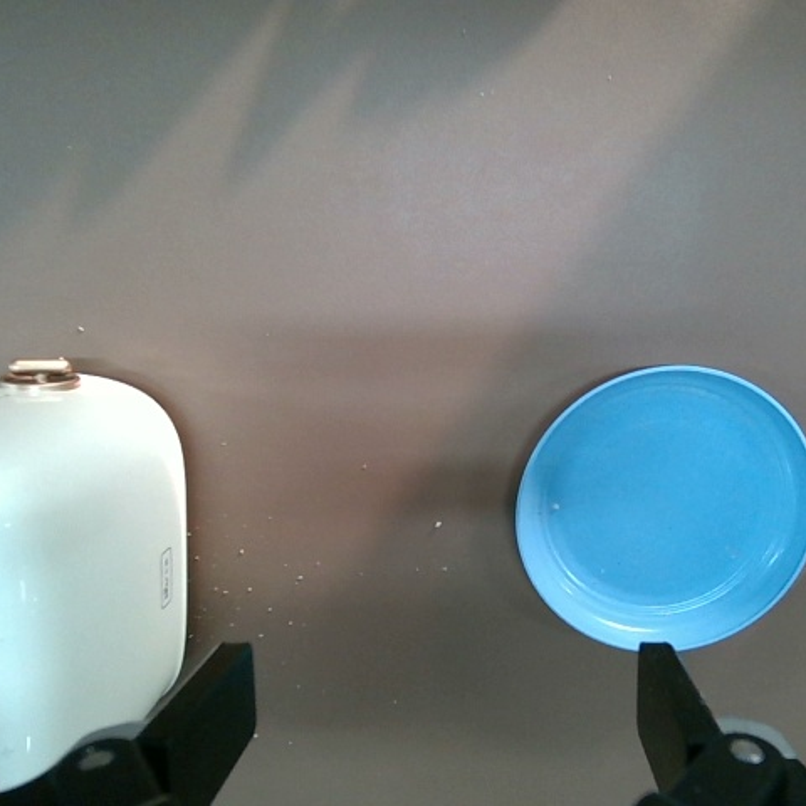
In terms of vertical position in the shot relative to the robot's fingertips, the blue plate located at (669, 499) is further up.
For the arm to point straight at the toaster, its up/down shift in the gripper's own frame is 0.027 m up.
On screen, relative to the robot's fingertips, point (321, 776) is lower.
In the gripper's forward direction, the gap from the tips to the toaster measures 0.146 m.
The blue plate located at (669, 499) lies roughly 0.308 m from the fingertips.
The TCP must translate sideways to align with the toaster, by 0.192 m to the left.
